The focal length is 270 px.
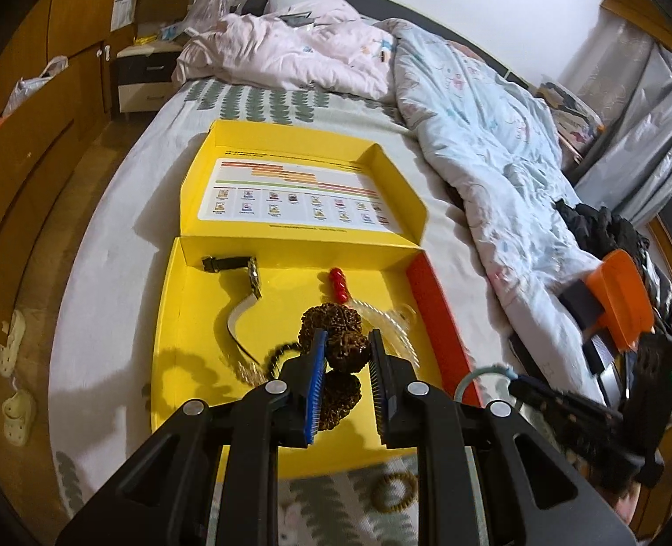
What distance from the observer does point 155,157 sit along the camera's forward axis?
0.39 meters

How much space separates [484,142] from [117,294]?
3.611 ft

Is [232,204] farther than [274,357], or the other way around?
[232,204]

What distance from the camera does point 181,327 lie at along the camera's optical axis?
271mm

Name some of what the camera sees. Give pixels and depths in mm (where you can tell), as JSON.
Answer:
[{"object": "brown rough-bead bracelet", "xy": [325, 321]}, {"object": "open yellow box", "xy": [193, 326], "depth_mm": 277}, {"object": "rumpled quilt", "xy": [496, 137], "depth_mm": 981}, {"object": "watch", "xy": [254, 274], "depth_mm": 299}]

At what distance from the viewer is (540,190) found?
2.679ft

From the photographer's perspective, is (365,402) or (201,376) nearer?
(201,376)

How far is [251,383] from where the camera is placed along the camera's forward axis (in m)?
0.26

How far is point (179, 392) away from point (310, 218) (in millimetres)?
267

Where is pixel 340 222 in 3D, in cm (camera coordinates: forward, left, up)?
(36.8, -0.6, 6.9)

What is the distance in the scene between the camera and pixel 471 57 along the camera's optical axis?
41.23 inches

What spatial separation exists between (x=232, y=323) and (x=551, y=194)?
3.942 ft

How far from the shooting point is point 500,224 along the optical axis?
484 mm

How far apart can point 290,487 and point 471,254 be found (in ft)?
1.63

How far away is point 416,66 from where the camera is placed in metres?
0.75

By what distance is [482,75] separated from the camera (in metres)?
0.91

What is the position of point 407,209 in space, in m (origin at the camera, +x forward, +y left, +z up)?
(0.409, -0.112, 0.099)
